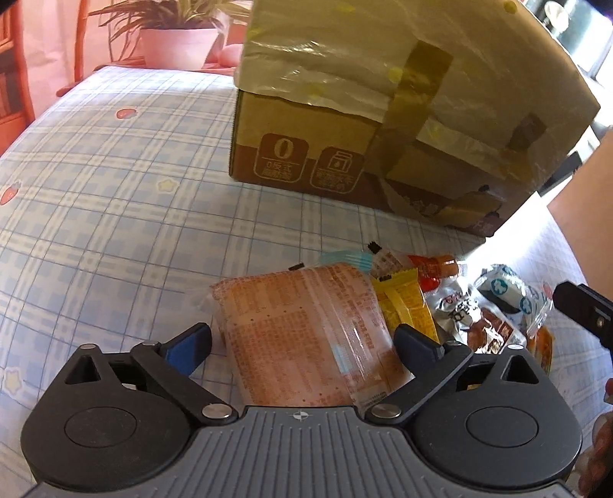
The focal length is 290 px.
The depth of pixel (386, 129) is 0.176 meters.
The camera sees pixel (513, 238) at a depth of 0.306 meters.
The distance between the lens and pixel (138, 281) is 0.159 meters.
Taking depth into account, pixel (307, 299) and pixel (386, 129) are 0.129 meters apart.
Pixel (464, 231) is at a depth of 0.274 meters.
Measured from the camera, pixel (307, 299) is 0.129 meters away.
In camera coordinates, pixel (122, 223) has a depth of 0.177 meters.
